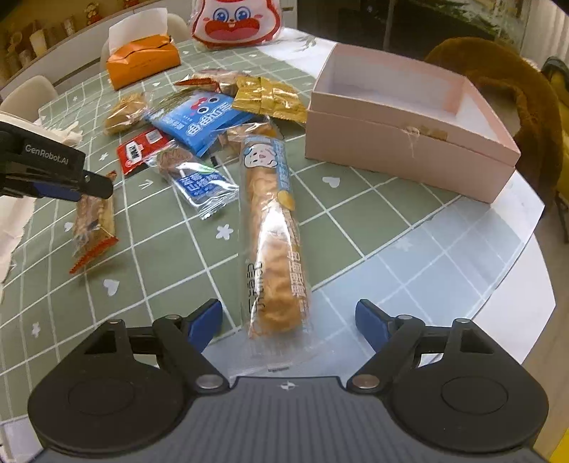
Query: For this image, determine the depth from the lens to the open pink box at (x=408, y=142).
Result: 19.3 centimeters
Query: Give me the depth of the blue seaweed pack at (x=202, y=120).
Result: 25.6 centimeters
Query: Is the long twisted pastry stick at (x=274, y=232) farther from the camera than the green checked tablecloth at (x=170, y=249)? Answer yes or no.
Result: no
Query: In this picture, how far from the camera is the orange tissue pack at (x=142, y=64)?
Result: 38.7 centimeters
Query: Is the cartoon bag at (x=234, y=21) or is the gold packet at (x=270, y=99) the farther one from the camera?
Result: the cartoon bag
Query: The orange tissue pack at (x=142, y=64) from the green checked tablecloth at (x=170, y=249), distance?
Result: 46.1 centimeters
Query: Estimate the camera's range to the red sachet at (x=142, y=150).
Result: 25.3 centimeters
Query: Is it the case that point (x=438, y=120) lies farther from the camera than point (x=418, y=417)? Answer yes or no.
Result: yes
